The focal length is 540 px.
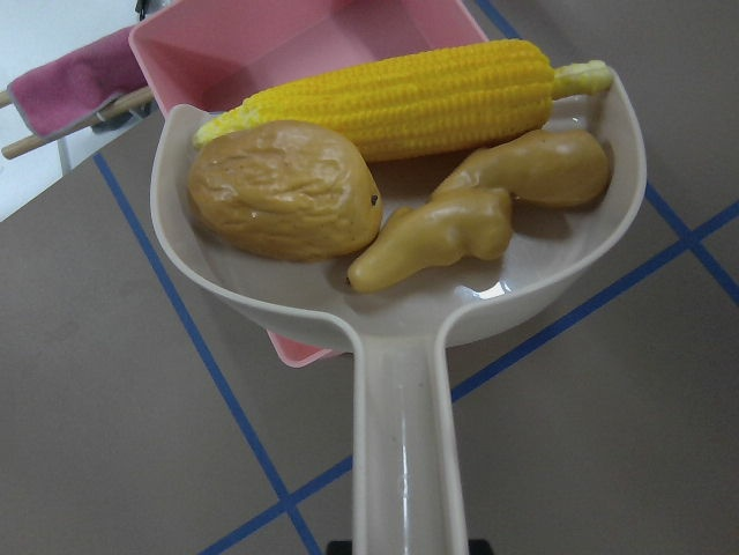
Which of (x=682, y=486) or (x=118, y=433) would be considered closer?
(x=682, y=486)

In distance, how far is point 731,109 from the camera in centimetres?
44.2

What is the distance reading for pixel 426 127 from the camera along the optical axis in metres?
0.22

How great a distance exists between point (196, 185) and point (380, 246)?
0.08 metres

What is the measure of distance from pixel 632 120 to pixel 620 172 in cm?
2.2

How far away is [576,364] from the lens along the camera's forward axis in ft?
1.41

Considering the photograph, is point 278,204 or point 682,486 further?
point 682,486

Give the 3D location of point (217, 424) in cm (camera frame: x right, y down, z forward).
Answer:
(-13.5, 12.8, 47.6)

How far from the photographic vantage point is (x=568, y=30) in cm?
47.8

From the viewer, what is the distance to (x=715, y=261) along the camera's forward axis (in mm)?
425

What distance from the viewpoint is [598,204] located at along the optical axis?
0.717 ft

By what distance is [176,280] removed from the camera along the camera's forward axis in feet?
1.66

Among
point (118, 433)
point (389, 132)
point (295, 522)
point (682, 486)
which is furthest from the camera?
point (118, 433)

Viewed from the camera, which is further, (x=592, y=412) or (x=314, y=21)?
(x=314, y=21)

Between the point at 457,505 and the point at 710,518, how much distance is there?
0.37m

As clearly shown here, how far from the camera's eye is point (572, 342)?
1.425ft

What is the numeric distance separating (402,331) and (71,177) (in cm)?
48.1

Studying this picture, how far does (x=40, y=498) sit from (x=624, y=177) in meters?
0.55

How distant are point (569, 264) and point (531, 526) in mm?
286

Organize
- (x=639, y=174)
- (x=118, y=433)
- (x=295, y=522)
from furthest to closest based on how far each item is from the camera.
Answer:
1. (x=118, y=433)
2. (x=295, y=522)
3. (x=639, y=174)

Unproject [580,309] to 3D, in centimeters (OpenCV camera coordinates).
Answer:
(17.1, 2.3, 43.8)

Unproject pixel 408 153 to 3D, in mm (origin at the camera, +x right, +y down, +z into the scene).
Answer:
(16, -54, 229)

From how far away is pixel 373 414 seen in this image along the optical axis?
0.481 feet
